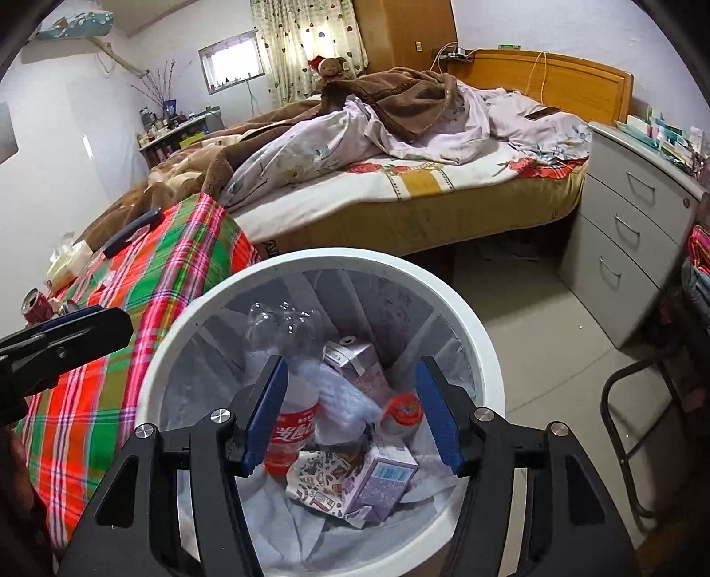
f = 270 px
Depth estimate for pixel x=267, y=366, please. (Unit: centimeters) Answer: I'd say 10.5 centimeters.
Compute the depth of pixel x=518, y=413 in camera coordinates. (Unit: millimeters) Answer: 514 millimeters, roughly.
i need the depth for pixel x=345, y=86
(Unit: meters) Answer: About 0.695 meters from the camera.
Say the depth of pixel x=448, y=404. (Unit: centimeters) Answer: 8.0 centimeters or so.
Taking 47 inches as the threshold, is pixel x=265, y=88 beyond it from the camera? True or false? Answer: True
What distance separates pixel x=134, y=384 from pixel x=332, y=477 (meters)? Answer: Close to 0.193 meters.
